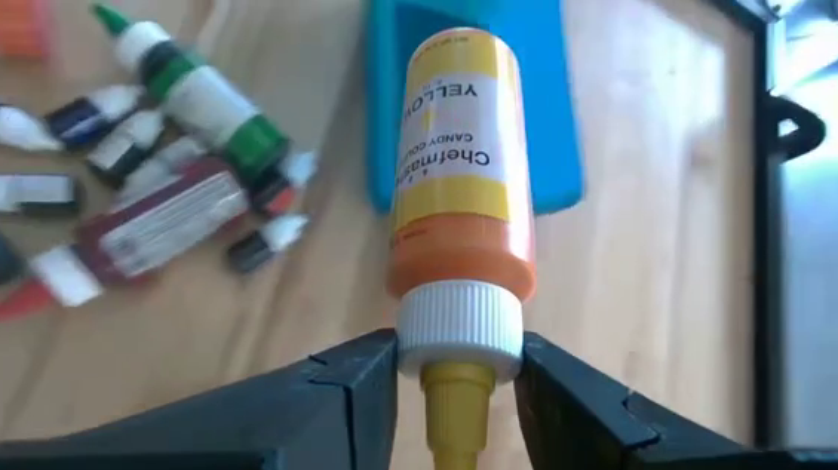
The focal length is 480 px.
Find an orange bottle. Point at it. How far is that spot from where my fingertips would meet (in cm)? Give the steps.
Where the fingertips would meet: pixel (462, 350), depth ≈ 10.9 cm
Orange bottle: pixel (460, 279), depth ≈ 10.0 cm
Ahead = object depth - fingertip depth = 10.0 - 10.9 = -0.9 cm
Right of the fingertips ≈ -0.1 cm
Down from the fingertips ≈ -1.6 cm
Distance = √(ahead² + right² + down²) = √((-0.9)² + (-0.1)² + (-1.6)²) = 1.8 cm
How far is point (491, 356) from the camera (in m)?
0.092
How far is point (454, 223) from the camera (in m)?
0.102
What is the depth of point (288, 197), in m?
0.272
